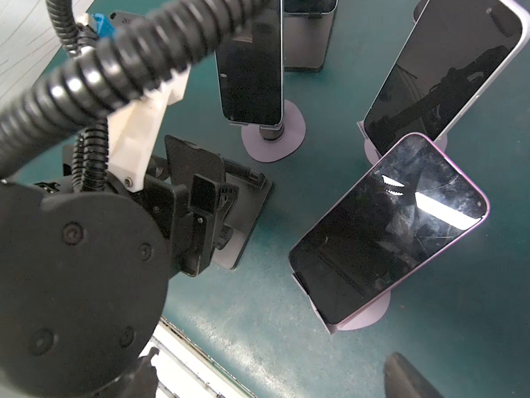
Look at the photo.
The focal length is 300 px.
- If the robot turned its wrist camera as little as possible so that the purple-framed phone @ 387,229 ended up dead centre, would it turn left or right?
- right
- Which is nearer to bumping into the bottom border of the picture: the purple-framed phone @ 387,229 or the white-framed phone @ 446,60?
- the purple-framed phone
- Taking the top-left corner as the origin, which would have the maximum y pixel coordinate, the white-framed phone @ 446,60 or the purple-framed phone @ 387,229?
- the purple-framed phone
